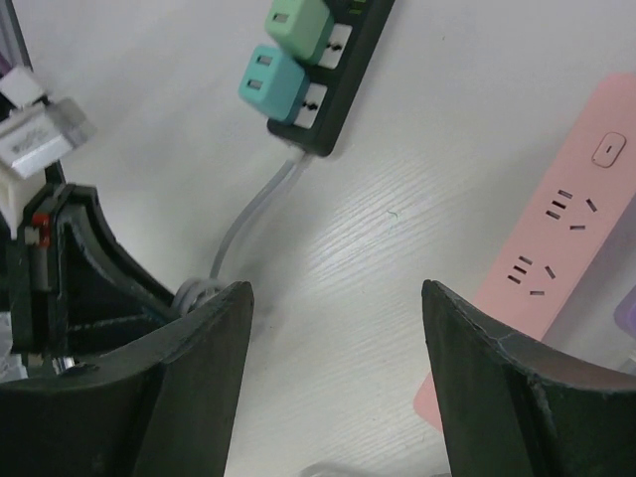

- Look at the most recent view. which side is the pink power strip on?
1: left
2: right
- 2
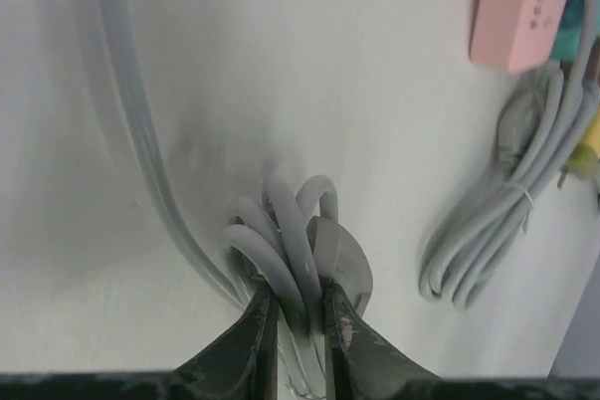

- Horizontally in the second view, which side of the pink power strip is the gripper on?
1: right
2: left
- 2
